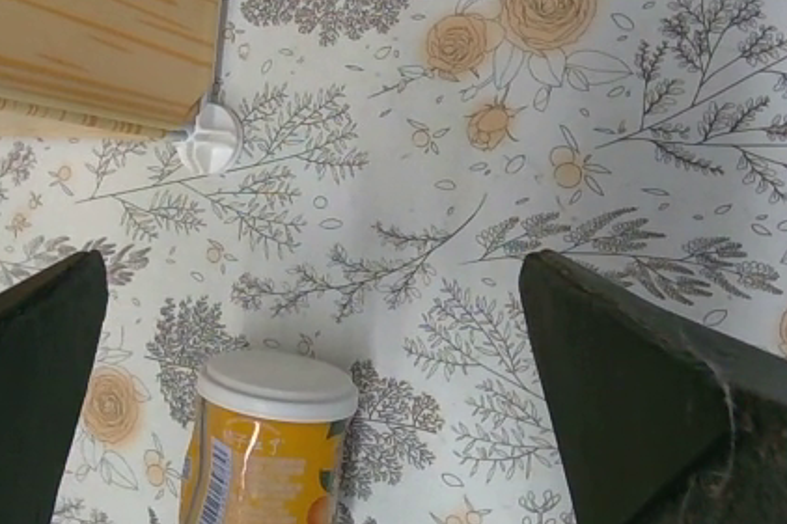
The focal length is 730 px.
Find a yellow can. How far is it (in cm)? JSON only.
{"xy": [276, 409], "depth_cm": 27.0}
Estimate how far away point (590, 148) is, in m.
0.293
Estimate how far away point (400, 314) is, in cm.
31.9
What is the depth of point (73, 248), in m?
0.397
